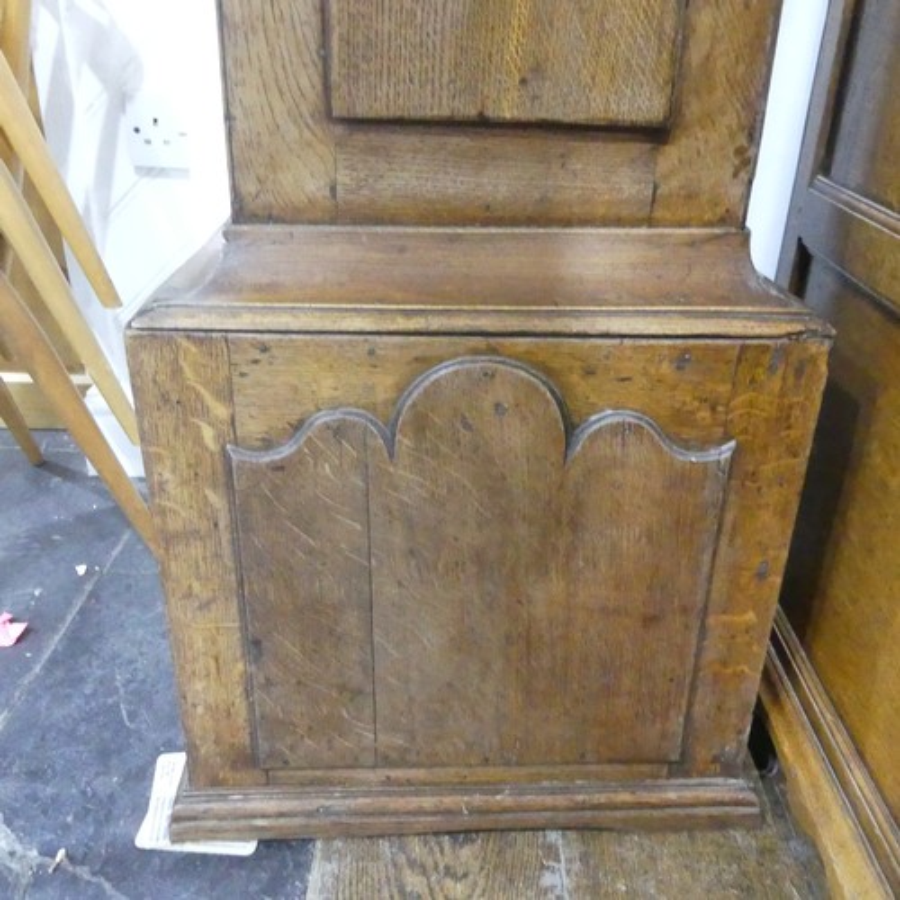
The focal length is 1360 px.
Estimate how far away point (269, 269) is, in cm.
103.4
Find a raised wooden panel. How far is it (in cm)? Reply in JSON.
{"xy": [476, 578], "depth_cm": 108.8}
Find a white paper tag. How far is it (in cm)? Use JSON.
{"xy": [162, 816], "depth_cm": 120.6}
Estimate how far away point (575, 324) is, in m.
1.006
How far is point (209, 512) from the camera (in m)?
1.066
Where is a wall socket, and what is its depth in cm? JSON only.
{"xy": [155, 134], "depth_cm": 156.9}
